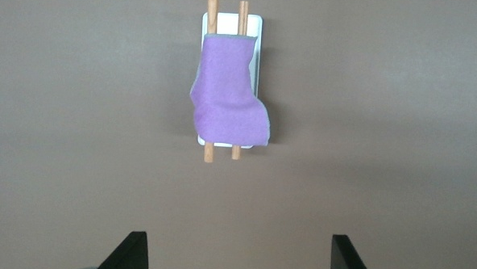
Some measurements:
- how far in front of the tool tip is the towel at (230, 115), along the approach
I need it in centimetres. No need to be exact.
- Something like 30 centimetres.
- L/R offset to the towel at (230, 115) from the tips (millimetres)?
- 35 millimetres left.
